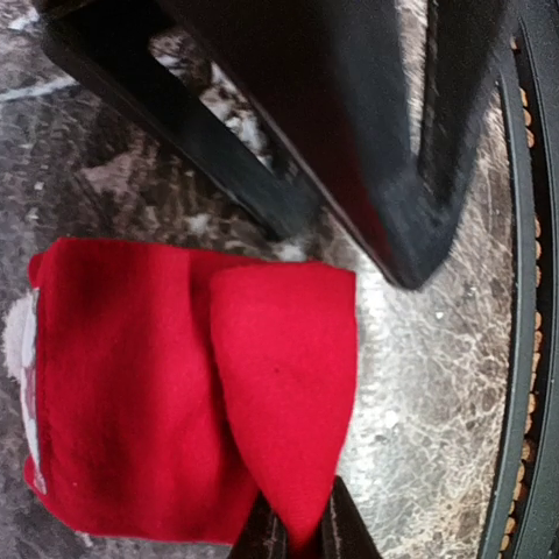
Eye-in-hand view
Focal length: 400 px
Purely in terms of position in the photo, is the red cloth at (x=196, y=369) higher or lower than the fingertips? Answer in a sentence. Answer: The red cloth at (x=196, y=369) is higher in the photo.
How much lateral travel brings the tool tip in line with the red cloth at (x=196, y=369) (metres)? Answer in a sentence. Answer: I'd say 0.026 m left.
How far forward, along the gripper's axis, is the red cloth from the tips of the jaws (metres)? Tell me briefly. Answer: About 0.017 m, forward only.
